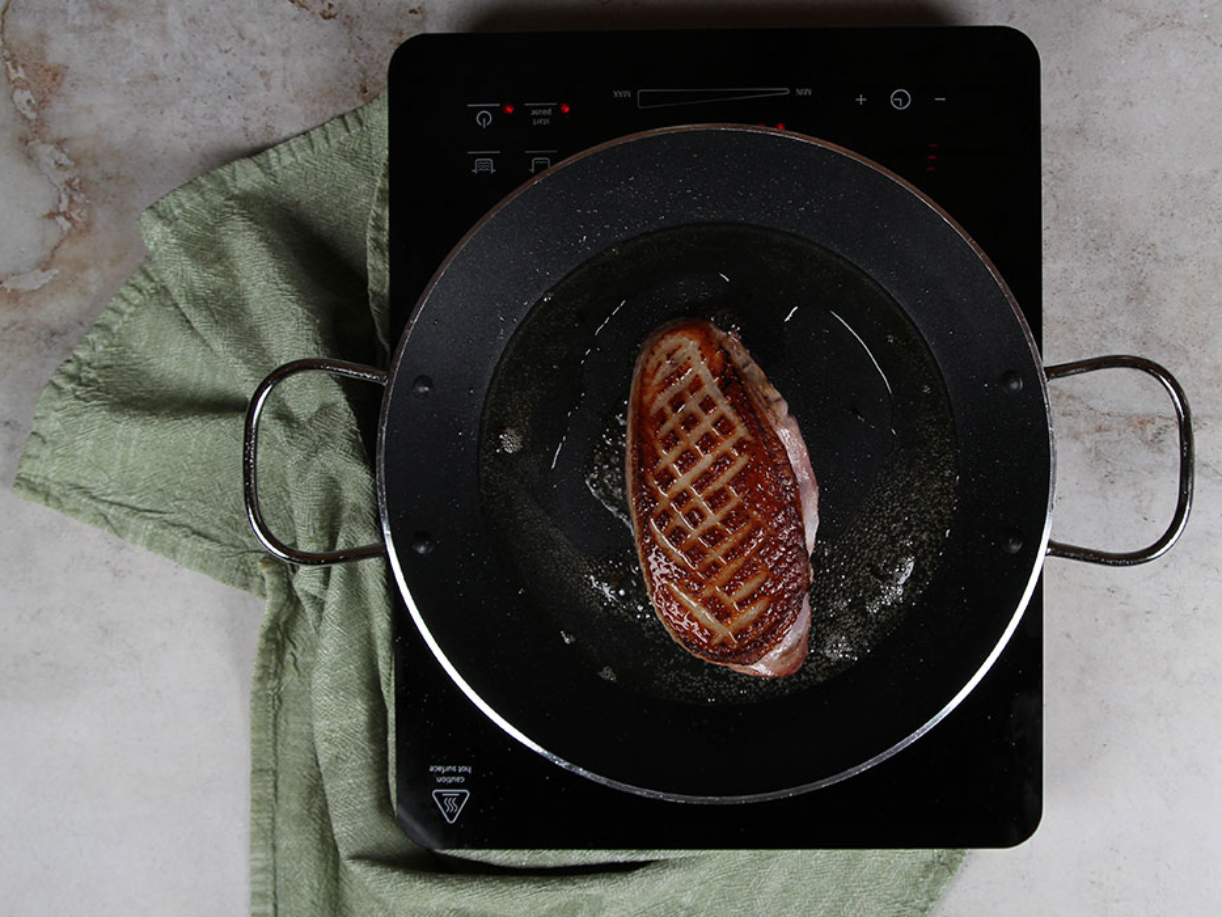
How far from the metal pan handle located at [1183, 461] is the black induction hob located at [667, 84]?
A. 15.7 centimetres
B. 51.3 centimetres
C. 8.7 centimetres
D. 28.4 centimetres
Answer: D
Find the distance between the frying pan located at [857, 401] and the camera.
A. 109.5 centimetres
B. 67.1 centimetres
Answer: B
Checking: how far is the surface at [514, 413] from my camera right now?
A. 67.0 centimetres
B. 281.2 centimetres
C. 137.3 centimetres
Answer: A
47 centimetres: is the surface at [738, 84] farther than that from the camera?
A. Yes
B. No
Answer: A
